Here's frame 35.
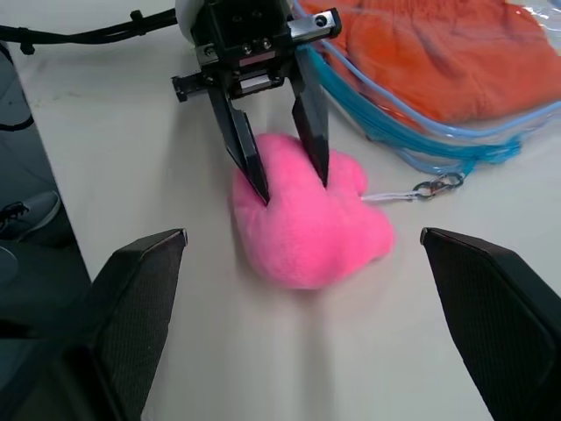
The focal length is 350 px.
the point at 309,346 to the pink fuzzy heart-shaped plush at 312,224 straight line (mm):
68
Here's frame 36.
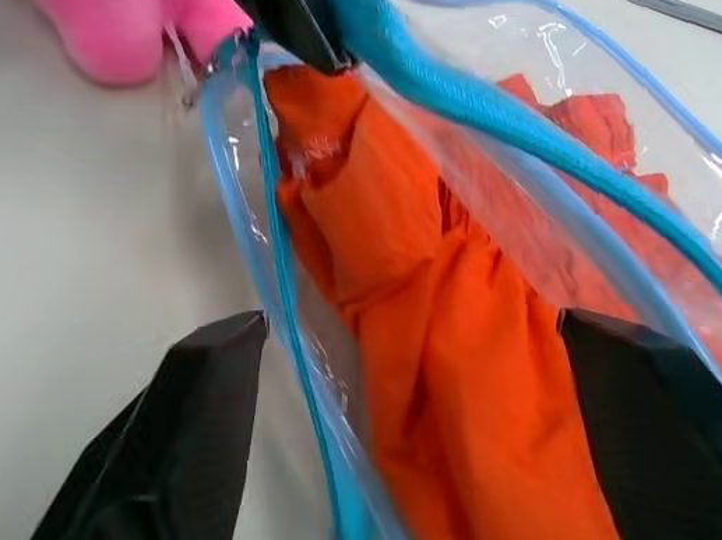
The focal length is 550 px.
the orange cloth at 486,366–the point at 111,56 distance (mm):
165
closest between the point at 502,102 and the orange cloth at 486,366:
point at 502,102
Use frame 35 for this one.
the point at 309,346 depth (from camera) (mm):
186
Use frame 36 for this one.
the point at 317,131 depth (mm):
151
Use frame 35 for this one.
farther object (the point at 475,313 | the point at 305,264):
point at 305,264
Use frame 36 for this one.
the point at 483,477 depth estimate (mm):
125
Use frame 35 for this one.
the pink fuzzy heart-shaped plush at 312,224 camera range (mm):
168
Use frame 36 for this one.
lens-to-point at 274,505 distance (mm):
134
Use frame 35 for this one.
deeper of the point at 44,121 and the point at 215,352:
point at 44,121
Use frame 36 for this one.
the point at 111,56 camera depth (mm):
195
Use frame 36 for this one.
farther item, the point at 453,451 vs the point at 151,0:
point at 151,0
